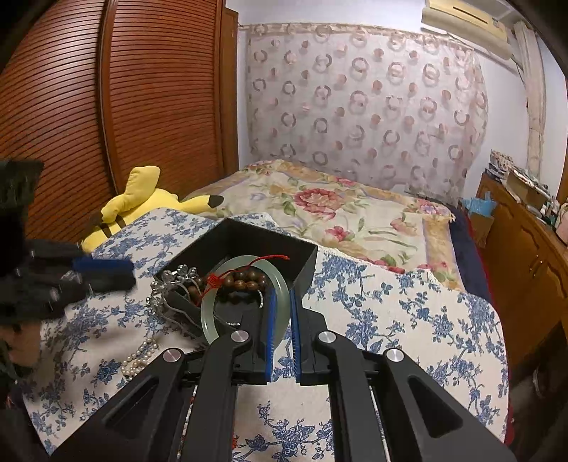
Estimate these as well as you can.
Prompt: I'd like to know which is nearer the camera: the spot at column 159, row 97 or the spot at column 236, row 76.
Response: The spot at column 159, row 97 is nearer the lens.

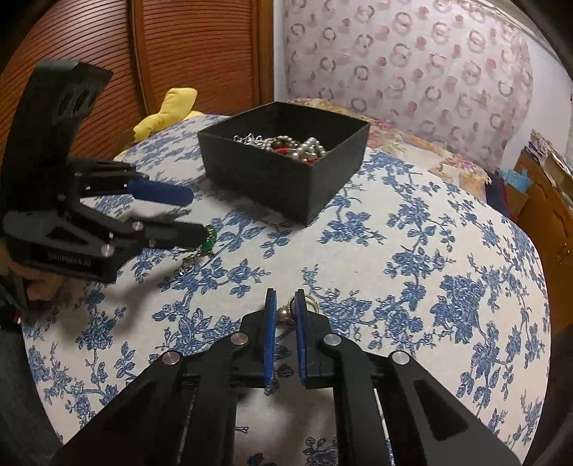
Prompt: I'd like to know which is nearer the camera: the spot at column 423, row 352 or the spot at column 386, row 275.
Response: The spot at column 423, row 352 is nearer the lens.

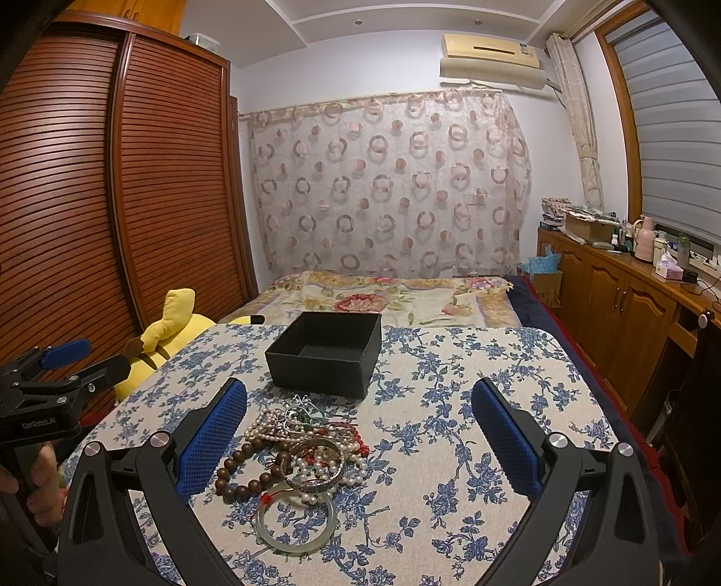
Prompt: I'd like to know which is nearer the camera: the spot at column 493, row 153 or the spot at column 391, row 397.
Response: The spot at column 391, row 397 is nearer the lens.

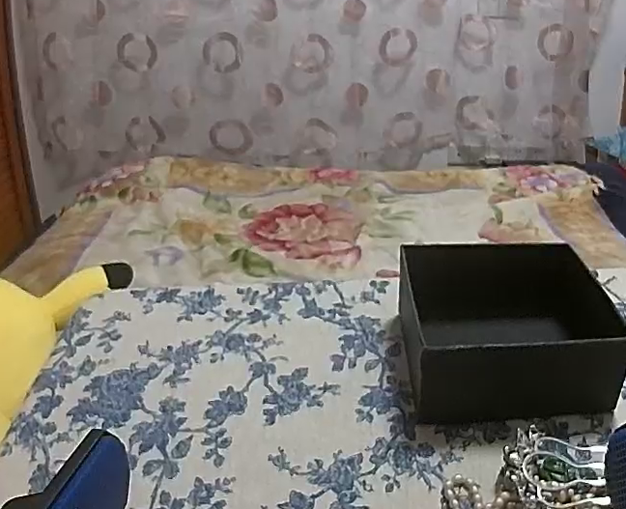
Prompt: I'd like to know which is nearer the camera: the spot at column 137, row 152 or the spot at column 611, row 247.
Response: The spot at column 611, row 247 is nearer the lens.

